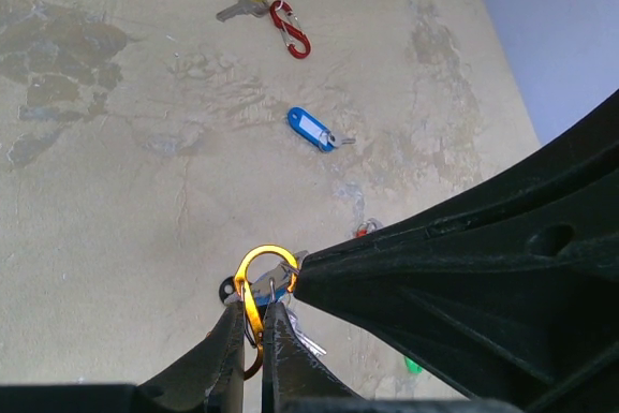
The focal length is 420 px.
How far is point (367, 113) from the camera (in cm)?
38.5
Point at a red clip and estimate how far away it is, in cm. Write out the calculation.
Position in the image: (289, 26)
Edges: (275, 1), (304, 57)
Apparent span = √((304 − 275)² + (57 − 1)²) = 63 px
True span ≈ 5.1 cm
Distance = focal length × true span / apparent span = 420 × 5.1 / 63 = 34.0 cm
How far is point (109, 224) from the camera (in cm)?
25.1
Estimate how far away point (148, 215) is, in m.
0.264
